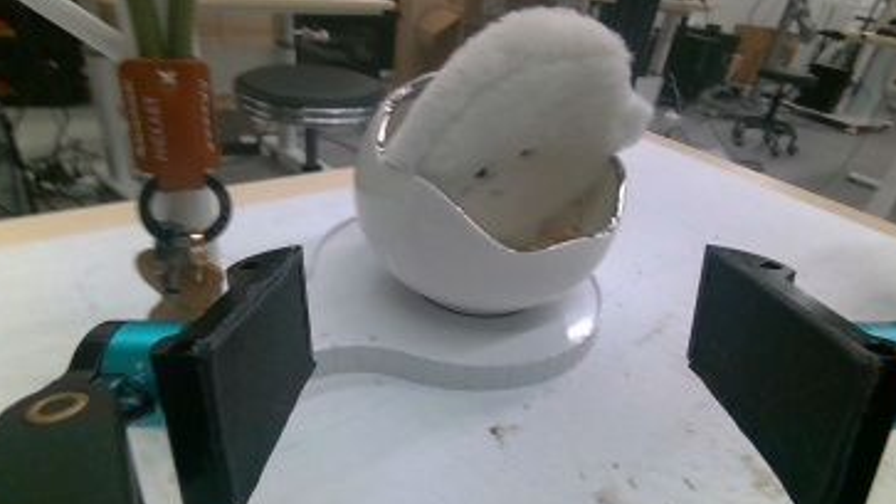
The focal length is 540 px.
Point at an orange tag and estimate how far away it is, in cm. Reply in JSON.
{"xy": [164, 85], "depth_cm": 16.0}
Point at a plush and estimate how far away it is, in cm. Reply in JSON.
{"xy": [524, 114], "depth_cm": 22.1}
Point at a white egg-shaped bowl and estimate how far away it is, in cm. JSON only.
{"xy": [485, 280], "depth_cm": 23.9}
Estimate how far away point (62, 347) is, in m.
0.24
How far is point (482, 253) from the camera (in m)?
0.23
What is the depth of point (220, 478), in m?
0.07
